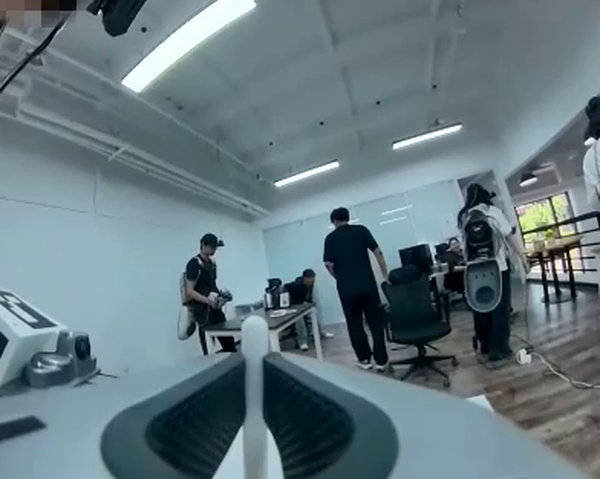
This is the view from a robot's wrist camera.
How far into the scene is point 170,135, counting from the camera (cm)?
317 cm.
Please tell me the depth of point 404,117 as seen from the camera. [cm]
447 cm.
camera to point 337,112 distance pls
[cm]
411 cm.
